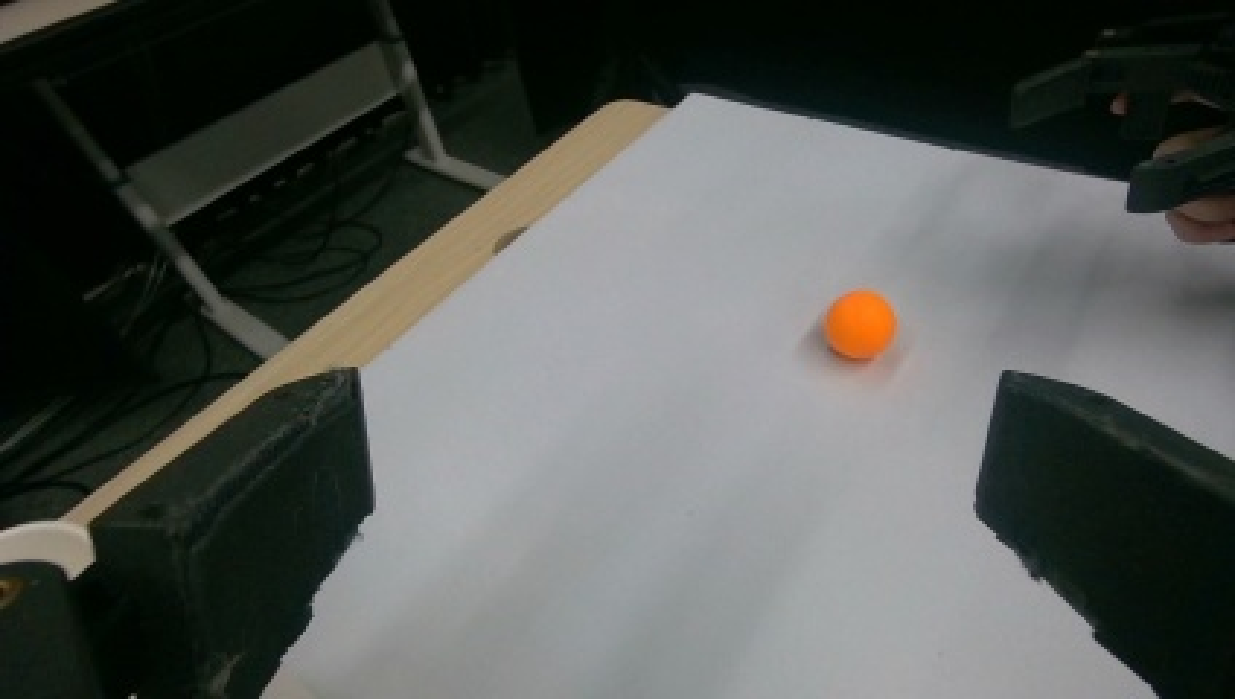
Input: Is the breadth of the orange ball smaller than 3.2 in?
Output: Yep.
